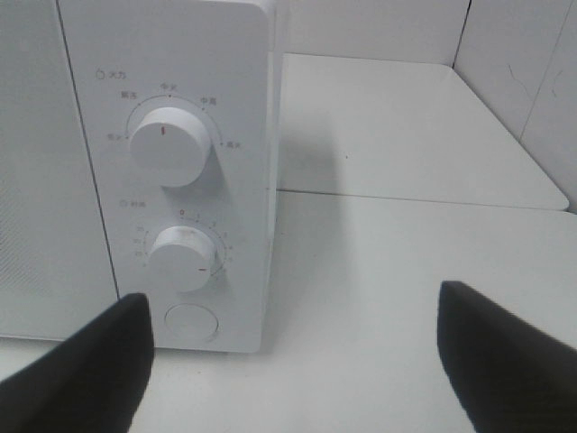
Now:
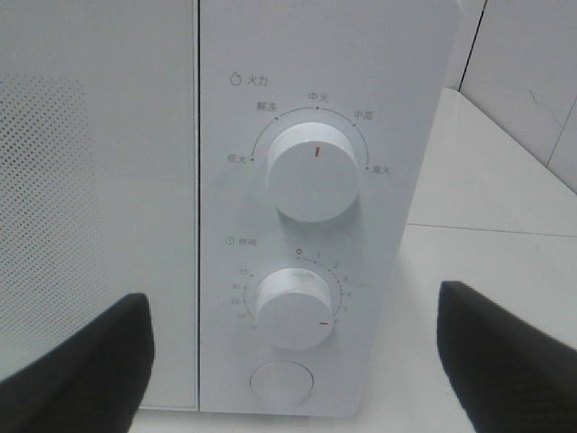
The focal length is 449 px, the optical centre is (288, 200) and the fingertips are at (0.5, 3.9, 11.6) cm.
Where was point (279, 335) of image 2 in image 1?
[168, 278]
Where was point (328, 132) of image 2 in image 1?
[177, 115]
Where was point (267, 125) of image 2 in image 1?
[132, 110]
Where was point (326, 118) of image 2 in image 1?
[178, 104]
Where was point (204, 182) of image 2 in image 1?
[93, 157]
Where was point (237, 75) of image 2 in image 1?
[101, 71]
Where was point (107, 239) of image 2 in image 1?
[28, 204]
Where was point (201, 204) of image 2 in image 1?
[94, 174]
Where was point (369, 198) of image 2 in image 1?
[229, 168]
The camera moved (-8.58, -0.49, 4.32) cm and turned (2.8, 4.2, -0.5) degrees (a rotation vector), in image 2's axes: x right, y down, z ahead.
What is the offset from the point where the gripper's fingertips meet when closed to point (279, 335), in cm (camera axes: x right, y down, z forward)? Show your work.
Match in image 1: (168, 278)
Lens distortion: small
With the camera's turn undone = (168, 278) rotated by (-2.8, -4.2, 0.5) degrees = (130, 302)
Disparity in x = 130 - 279 = -149 px
Pixels from centre = 130 - 288 = -158 px
Depth = (focal length * move right - pixels from centre * move ahead) / disparity = (449 * (-8.58) - (-158) * 4.32) / (-149) = (-3852.42 - (-682.56)) / (-149) = -3169.86 / (-149) = 21.3 cm
Right of the camera = (x - centre x) * depth / focal length = (279 - 288) * 21.3 / 449 = -0.4 cm
Down from the camera = (y - centre y) * depth / focal length = (335 - 200) * 21.3 / 449 = 6.4 cm
Offset = (right, down, depth) - fingertips = (-0.4, 6.4, 21.3) - (0.5, 3.9, 11.6) = (-0.9, 2.5, 9.7) cm
Between the fingers? no
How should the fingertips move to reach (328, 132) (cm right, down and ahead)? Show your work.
Match in image 1: (177, 115)
Lens distortion: small
With the camera's turn undone = (177, 115) rotated by (-2.8, -4.2, 0.5) degrees = (143, 135)
Disparity in x = 143 - 328 = -185 px
Pixels from centre = 143 - 288 = -145 px
Depth = (focal length * move right - pixels from centre * move ahead) / disparity = (449 * (-8.58) - (-145) * 4.32) / (-185) = (-3852.42 - (-626.4)) / (-185) = -3226.02 / (-185) = 17.4 cm
Right of the camera = (x - centre x) * depth / focal length = (328 - 288) * 17.4 / 449 = 1.6 cm
Down from the camera = (y - centre y) * depth / focal length = (132 - 200) * 17.4 / 449 = -2.6 cm
Offset = (right, down, depth) - fingertips = (1.6, -2.6, 17.4) - (0.5, 3.9, 11.6) = (1.1, -6.5, 5.8) cm
Between the fingers? no
